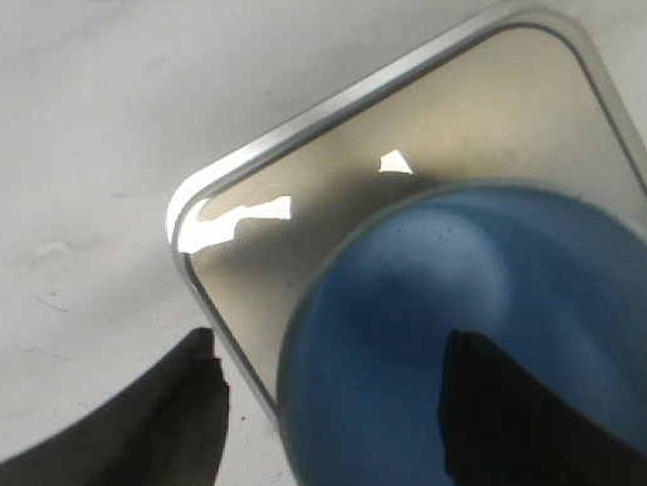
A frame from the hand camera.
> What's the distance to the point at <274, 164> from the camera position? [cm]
Around 18.1 cm
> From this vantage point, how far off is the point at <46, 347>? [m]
Around 0.226 m
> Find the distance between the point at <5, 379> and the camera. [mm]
Around 228 mm
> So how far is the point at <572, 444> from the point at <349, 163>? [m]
Around 0.115 m
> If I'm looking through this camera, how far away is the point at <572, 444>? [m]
Around 0.080 m
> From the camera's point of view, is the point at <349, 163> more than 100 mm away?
Yes
